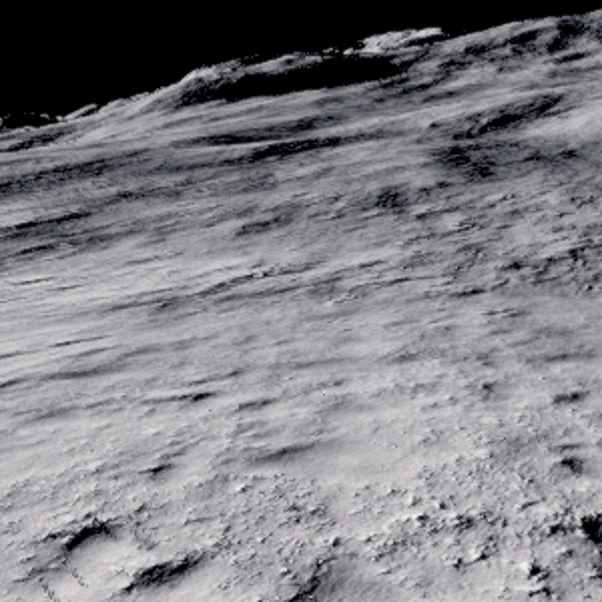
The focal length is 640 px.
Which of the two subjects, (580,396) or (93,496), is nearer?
(93,496)

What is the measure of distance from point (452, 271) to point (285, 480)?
15.0 m

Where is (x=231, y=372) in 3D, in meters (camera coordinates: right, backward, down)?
(-1.19, -10.84, 1.22)

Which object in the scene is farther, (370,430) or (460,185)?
(460,185)

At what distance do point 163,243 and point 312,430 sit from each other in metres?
25.3

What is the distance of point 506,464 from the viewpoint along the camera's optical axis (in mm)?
6259

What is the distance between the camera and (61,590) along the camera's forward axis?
4.51m

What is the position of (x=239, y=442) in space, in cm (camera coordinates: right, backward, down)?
(-72, -733, 164)

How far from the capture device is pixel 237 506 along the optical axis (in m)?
5.68

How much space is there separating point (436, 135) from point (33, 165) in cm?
4338

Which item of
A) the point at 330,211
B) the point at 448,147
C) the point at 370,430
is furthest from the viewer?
the point at 448,147

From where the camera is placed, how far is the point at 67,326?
54.6ft

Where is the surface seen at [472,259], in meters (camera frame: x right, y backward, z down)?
(5.66, -21.68, -1.33)

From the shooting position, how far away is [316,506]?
5.59 meters

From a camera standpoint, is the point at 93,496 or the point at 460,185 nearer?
the point at 93,496

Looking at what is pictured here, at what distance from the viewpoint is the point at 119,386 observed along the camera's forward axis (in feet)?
33.9

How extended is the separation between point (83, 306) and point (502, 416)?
49.3 feet

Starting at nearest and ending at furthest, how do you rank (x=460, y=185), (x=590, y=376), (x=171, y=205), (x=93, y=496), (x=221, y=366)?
(x=93, y=496) → (x=590, y=376) → (x=221, y=366) → (x=460, y=185) → (x=171, y=205)

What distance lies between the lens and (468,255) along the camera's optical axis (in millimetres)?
22336

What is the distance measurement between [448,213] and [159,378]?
899 inches

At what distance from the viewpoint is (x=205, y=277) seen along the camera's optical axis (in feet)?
74.2

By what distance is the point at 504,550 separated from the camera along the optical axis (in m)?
4.67

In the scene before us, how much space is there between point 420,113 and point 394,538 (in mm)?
81319
